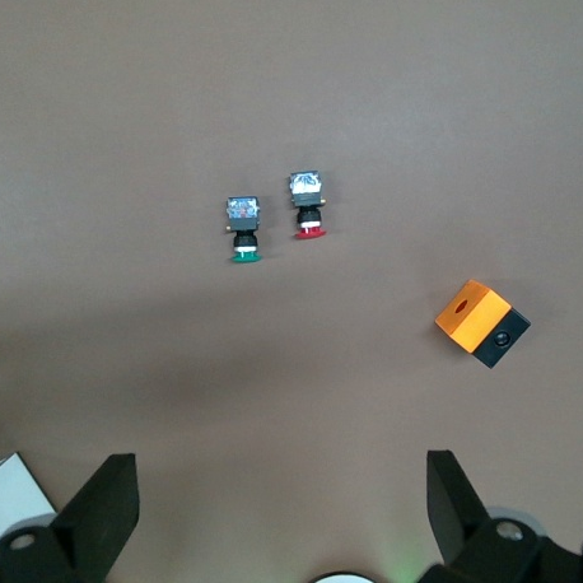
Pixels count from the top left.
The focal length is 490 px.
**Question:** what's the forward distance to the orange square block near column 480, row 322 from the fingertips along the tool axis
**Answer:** 39.7 centimeters.

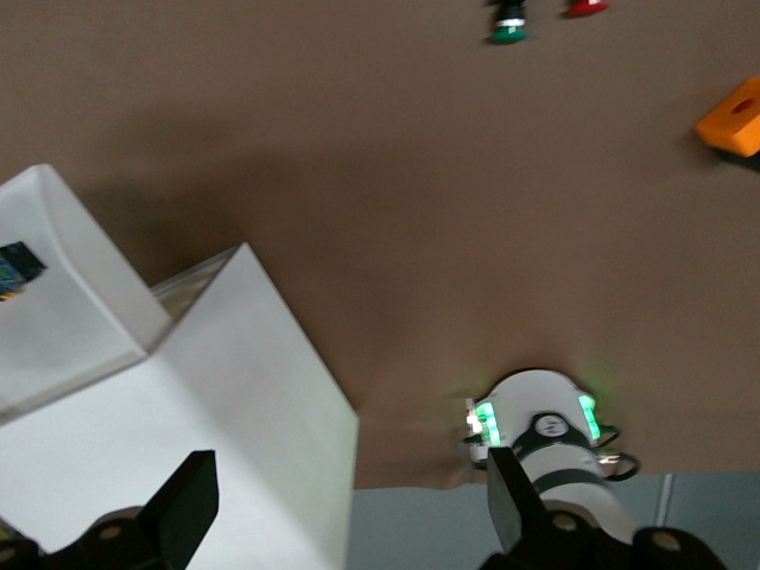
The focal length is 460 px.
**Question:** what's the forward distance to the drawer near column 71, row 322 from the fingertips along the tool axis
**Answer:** 30.5 centimeters.

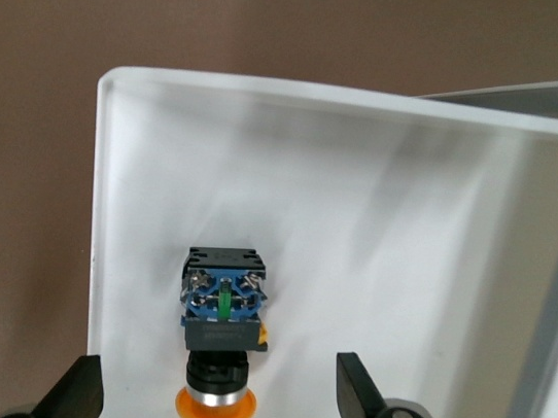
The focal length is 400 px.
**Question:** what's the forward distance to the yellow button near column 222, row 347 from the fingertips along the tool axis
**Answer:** 2.2 centimeters.

